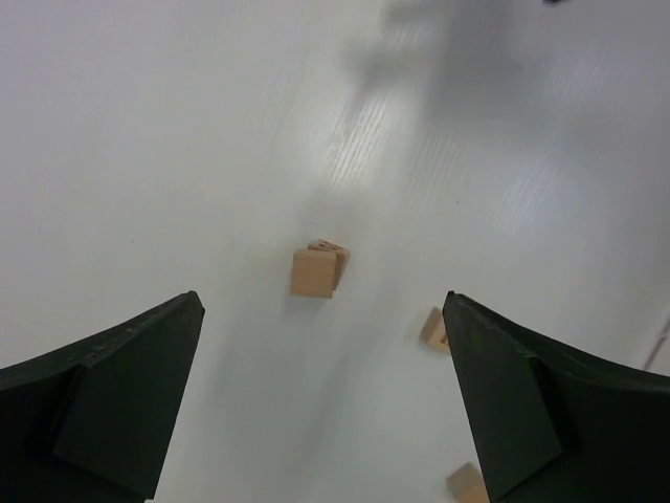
**Question:** What distance separates the point at 125,463 from the camera?
**Answer:** about 9.8 cm

**Question:** How far does the camera sit from the point at 278,333?
**Answer:** about 38.1 cm

**Question:** Find the depth of the point at 144,304.
**Answer:** about 37.6 cm

**Question:** I need to know if the point at 371,19 is closer than 20 cm to the camera.
**Answer:** no

**Question:** Need depth of the point at 214,252 from the camera.
**Answer:** about 37.0 cm

